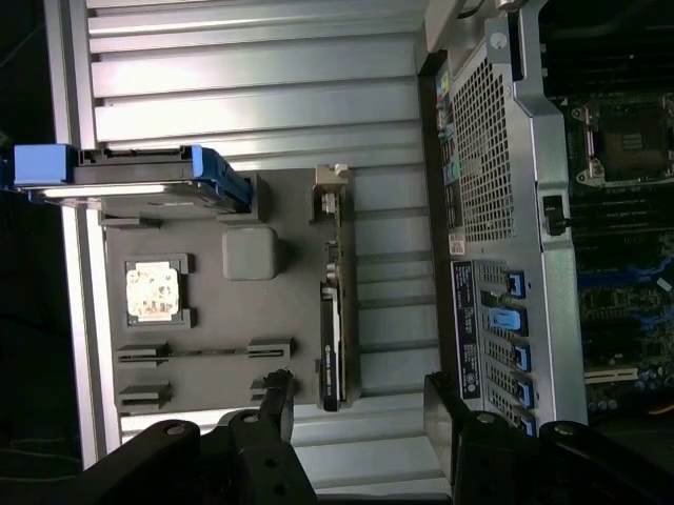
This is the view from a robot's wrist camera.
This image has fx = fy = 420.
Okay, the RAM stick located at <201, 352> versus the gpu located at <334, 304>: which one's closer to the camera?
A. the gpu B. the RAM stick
A
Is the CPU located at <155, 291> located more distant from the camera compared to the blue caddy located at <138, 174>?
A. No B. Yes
B
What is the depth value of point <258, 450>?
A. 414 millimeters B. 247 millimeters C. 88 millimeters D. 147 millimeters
C
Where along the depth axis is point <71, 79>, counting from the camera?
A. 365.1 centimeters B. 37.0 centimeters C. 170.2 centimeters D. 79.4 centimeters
B
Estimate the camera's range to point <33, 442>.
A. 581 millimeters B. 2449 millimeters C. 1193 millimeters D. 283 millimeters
C
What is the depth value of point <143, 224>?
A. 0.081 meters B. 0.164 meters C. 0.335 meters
C
